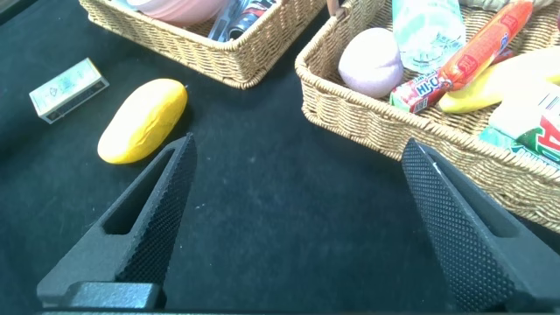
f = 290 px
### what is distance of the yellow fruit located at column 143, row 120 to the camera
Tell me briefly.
Maybe 0.307 m.

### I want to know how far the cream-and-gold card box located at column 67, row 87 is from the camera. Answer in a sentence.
Its depth is about 0.393 m.

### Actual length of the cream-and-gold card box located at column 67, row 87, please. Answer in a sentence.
It's 0.098 m long.

